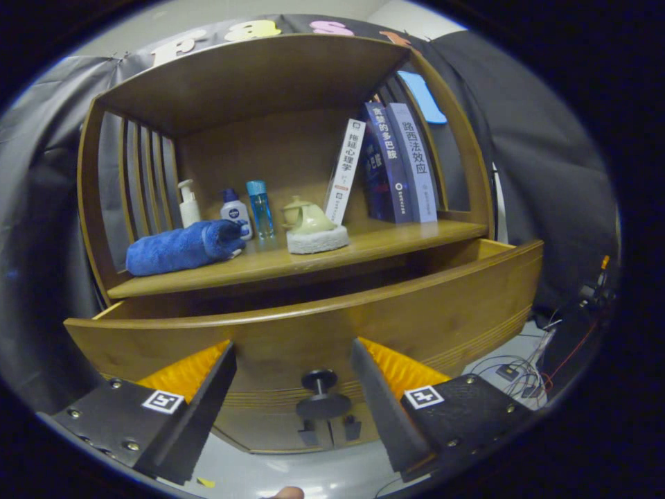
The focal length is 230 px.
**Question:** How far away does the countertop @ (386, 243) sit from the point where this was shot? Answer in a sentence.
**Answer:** In camera coordinates, the countertop @ (386, 243) has a depth of 25.7 cm.

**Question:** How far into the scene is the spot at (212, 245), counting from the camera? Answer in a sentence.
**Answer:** The spot at (212, 245) is at a depth of 26.0 cm.

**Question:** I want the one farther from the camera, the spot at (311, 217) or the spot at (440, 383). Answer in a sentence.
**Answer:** Comparing how far the spot at (311, 217) and the spot at (440, 383) are from the camera, the farther is the spot at (311, 217).

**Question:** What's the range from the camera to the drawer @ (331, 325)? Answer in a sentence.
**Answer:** The estimated depth of the drawer @ (331, 325) from the camera is 14.4 cm.

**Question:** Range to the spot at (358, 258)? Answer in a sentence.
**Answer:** Looking through the camera, the spot at (358, 258) is about 23.6 cm away.

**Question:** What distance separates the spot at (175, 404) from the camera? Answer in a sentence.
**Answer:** Measured from the camera, the spot at (175, 404) is 4.9 cm away.

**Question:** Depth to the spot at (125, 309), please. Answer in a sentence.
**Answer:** The image puts the spot at (125, 309) at a depth of 19.7 cm.

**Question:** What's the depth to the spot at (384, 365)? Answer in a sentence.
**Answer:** The spot at (384, 365) sits 10.9 cm from the camera.

